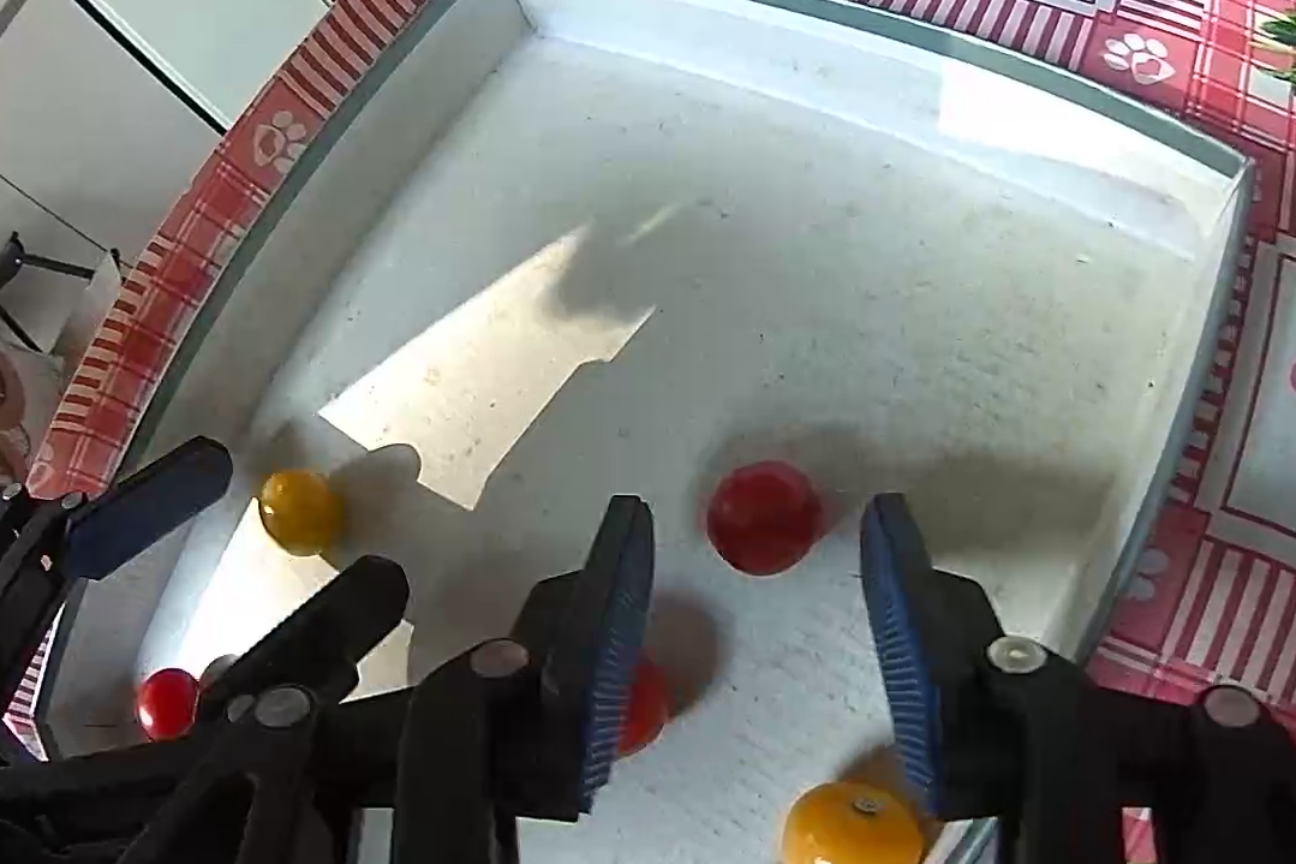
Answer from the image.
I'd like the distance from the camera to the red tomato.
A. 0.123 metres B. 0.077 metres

A. 0.123 metres

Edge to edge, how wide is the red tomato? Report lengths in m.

0.021 metres.

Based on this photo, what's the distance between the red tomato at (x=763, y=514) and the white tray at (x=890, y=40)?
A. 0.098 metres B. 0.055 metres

A. 0.098 metres

